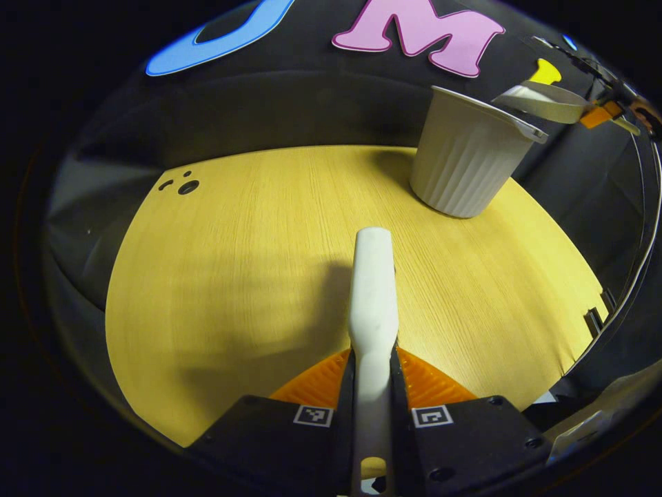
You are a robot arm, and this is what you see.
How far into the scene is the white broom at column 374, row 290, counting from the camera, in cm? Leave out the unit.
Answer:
13.9
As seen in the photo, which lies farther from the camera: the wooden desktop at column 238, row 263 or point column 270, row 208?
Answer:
point column 270, row 208
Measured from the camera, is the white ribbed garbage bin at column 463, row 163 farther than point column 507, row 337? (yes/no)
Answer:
Yes.
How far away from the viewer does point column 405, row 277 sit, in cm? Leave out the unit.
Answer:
27.3
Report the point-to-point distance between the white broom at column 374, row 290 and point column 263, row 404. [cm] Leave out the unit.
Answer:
10.3
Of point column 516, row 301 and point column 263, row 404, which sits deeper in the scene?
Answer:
point column 516, row 301
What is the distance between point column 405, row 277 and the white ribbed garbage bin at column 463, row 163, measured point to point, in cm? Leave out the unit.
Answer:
21.4
